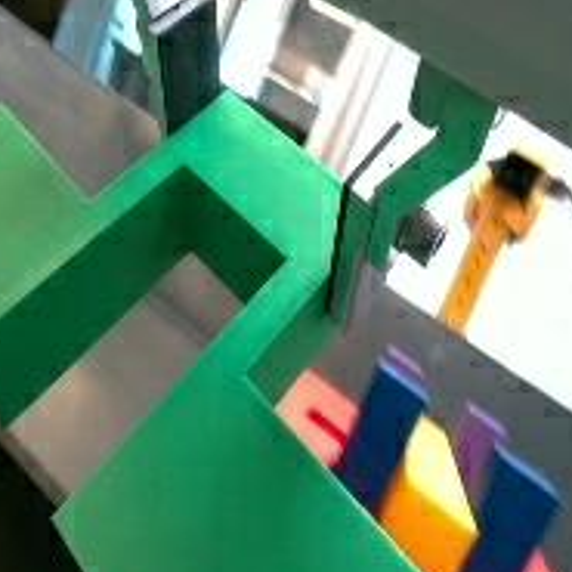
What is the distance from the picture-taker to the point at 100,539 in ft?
0.305

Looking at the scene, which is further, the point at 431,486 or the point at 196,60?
the point at 431,486

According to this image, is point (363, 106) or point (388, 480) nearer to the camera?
point (388, 480)

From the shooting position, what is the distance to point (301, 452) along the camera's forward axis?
0.349 feet

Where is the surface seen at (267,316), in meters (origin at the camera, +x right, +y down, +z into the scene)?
(-0.005, 0.006, 0.123)

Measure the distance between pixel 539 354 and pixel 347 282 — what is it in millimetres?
1332

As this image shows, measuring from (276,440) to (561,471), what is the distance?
0.472m

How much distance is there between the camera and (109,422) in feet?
0.986

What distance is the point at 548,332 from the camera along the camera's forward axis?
1288 millimetres

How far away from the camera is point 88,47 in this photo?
288.4 cm

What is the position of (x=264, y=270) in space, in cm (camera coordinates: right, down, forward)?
(-0.7, -0.3, 14.3)

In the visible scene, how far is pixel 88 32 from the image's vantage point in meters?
2.882

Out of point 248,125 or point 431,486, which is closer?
point 248,125

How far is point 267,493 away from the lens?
10.2cm

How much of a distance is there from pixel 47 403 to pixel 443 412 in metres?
0.394

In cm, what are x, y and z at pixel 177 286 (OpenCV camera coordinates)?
(-13.9, 0.0, 60.9)

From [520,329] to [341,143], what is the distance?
0.899m

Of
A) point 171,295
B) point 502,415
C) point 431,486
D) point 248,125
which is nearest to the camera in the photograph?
point 248,125

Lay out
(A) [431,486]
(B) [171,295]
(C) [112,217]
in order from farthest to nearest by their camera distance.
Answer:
1. (B) [171,295]
2. (A) [431,486]
3. (C) [112,217]

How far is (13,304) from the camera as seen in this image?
0.393 feet

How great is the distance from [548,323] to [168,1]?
1.353m

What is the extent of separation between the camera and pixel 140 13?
0.452 feet

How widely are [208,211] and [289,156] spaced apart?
2.8 centimetres
